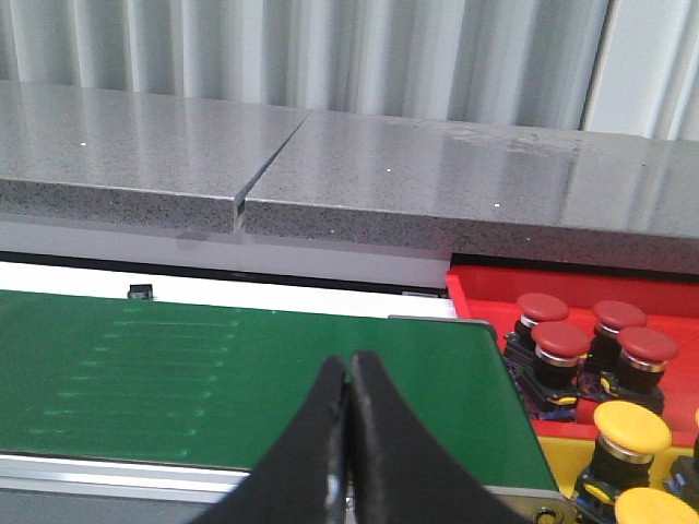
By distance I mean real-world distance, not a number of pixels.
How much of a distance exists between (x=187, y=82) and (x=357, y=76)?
0.32 m

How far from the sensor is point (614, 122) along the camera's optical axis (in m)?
1.03

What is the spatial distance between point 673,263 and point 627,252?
0.156 feet

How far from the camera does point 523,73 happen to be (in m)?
1.02

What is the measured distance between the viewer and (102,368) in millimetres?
315

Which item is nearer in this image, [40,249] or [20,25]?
[40,249]

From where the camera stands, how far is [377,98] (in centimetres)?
102.1

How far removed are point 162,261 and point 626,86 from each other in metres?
0.89

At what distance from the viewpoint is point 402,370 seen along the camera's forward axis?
33.4 centimetres

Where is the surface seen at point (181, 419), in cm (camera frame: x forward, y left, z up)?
(28.2, 8.6, -8.9)

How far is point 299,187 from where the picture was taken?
22.75 inches

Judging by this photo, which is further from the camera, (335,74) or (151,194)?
(335,74)

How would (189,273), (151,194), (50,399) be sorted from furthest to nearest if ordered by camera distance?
(189,273), (151,194), (50,399)

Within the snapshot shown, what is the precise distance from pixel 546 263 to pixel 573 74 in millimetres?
605

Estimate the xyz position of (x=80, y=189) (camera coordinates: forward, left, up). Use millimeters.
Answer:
(535, 263, 59)

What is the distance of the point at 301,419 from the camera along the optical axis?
0.09 meters

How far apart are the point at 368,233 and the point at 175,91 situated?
67.1 cm

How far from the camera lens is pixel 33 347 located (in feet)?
1.07

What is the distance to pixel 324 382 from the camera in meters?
0.10

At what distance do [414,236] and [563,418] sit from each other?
22.4 cm

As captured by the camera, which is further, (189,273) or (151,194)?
(189,273)

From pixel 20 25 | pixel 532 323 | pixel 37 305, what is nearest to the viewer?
pixel 37 305

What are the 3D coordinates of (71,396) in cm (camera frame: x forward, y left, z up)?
(29.1, 14.7, -7.9)
